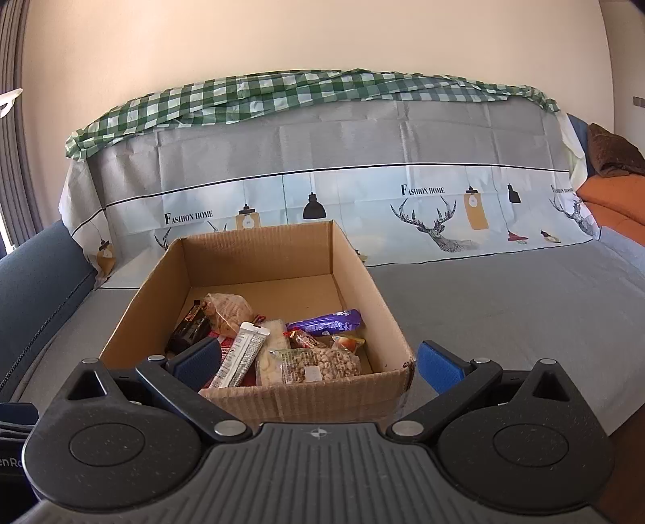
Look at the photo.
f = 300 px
- Give the depth of the purple bar at <326, 322> relative to the camera. Answer in cm. Leave out the unit.
= 37.2
- Need the farther of the spot at pixel <70, 240> and the open cardboard box at <383, 322> from the camera.
= spot at pixel <70, 240>
- Taking depth into account, what's the distance between the white stick pack at <242, 354> and the open cardboard box at <383, 322> in cm? Leave out the unit.
= 16.8
- Depth to the green checked cloth at <282, 90>, please. Answer in cm. Leave out the unit.
= 66.8
- The spot at pixel <544, 123> vs the white stick pack at <242, 354>: how much deeper into the scene is the first in cm? Leave out the unit.
= 44.0
- Depth of the spot at pixel <453, 94> from the viewer in cm? Leave out the unit.
= 72.3
- What is the Euclidean distance between the spot at pixel <544, 123> and the purple bar at <326, 322> in cm? Leave out the unit.
= 109.4
- Is the spot at pixel <366, 351> nearer to the camera than the spot at pixel <278, 409>, or the other way round?
= spot at pixel <278, 409>
